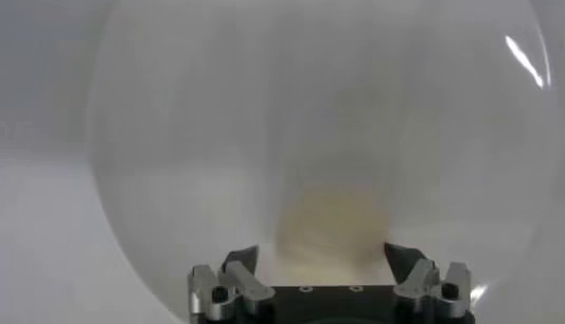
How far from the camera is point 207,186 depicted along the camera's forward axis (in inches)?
9.15

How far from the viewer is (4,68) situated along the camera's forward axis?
220 millimetres

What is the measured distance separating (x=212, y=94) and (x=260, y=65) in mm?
36

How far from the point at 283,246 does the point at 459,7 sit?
20.4cm

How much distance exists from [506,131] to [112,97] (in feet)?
0.887

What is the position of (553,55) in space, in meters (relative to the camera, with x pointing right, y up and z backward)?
(0.209, 0.082, -0.255)

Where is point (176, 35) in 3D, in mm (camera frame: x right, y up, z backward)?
(-64, 77, -219)

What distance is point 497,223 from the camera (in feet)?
0.847

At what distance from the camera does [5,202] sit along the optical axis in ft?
0.740

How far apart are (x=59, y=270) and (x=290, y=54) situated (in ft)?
0.672

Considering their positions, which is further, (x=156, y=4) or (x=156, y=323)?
(x=156, y=323)

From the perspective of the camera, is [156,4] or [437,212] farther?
[437,212]

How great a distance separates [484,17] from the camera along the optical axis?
0.765ft

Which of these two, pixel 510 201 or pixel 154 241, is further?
pixel 510 201

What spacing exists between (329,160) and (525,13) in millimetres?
168

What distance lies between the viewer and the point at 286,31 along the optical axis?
0.750 feet

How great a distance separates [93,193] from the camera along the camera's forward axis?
0.756ft

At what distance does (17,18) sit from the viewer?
21.8cm

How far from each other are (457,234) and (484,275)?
0.044 metres

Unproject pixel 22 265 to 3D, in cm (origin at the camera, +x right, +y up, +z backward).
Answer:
(-16.4, -6.6, -22.9)

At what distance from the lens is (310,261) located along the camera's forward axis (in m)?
0.245
